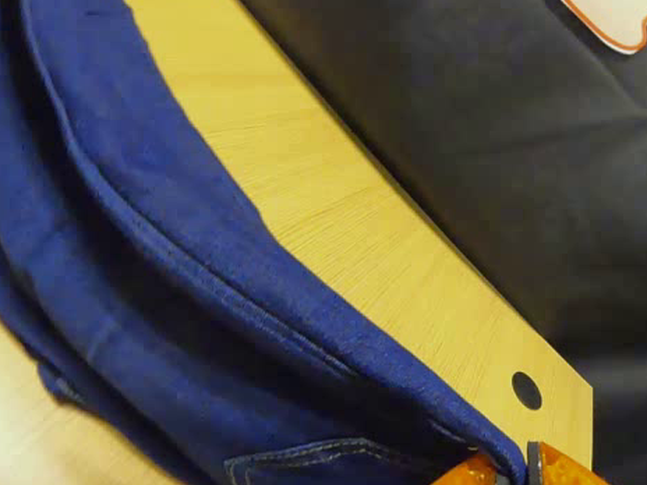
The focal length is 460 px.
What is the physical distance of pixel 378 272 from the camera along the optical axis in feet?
1.511

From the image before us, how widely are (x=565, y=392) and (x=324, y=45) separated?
2.037 ft

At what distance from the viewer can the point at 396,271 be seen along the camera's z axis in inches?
18.82

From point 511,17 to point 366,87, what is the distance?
202mm

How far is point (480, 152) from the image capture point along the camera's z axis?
1.625 feet

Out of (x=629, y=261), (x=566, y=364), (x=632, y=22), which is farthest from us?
(x=566, y=364)

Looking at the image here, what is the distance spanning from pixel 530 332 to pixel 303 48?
21.67 inches

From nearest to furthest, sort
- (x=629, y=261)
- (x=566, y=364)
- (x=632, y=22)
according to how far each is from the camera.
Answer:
(x=632, y=22)
(x=629, y=261)
(x=566, y=364)

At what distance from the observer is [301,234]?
0.431 metres

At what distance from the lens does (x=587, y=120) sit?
41.9 centimetres

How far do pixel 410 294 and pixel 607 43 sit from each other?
390 mm

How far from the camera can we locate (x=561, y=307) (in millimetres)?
534

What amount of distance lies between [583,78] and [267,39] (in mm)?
450

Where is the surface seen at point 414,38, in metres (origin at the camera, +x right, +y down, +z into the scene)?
(0.086, -0.276, 0.479)

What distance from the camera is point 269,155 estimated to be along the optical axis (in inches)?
18.65

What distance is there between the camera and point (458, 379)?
16.34 inches

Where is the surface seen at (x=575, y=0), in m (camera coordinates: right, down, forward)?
(0.243, -0.317, 0.373)

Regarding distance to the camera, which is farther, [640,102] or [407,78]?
[407,78]

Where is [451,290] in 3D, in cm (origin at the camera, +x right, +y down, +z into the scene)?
(15.1, 6.6, 51.4)

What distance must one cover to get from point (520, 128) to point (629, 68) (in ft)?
0.501

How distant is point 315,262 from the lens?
0.416 metres

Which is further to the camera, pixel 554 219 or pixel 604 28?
pixel 554 219
